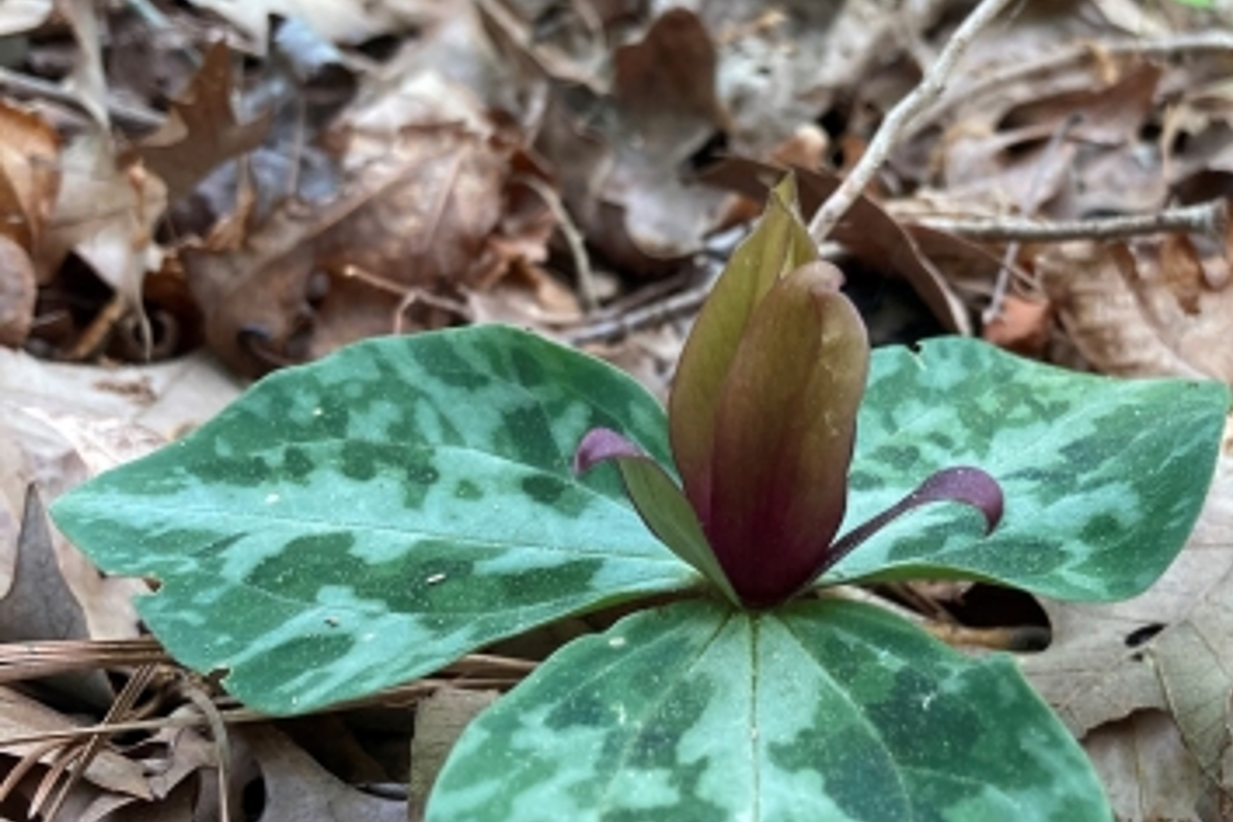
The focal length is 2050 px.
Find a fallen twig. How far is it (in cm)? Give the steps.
Pixel: (1074, 228)
Endpoints: (910, 224), (1224, 217)
Span in the image = sqrt((1224 - 910)**2 + (224 - 217)**2) = 314 px
True span ~ 6.0 cm
Distance from the camera = focal length * true span / span in the image = 2050 * 6.0 / 314 = 39.2 cm
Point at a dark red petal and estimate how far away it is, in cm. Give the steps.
Pixel: (788, 437)
Endpoints: (757, 607), (816, 262)
Span in the image = sqrt((816 - 757)**2 + (607 - 262)**2) = 350 px
True span ~ 4.4 cm
Distance from the camera = focal length * true span / span in the image = 2050 * 4.4 / 350 = 25.8 cm
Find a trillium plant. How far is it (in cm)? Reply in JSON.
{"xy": [726, 729], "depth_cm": 24.2}
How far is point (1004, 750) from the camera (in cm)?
23.7
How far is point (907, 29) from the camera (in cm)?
51.5
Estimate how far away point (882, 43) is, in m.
0.512
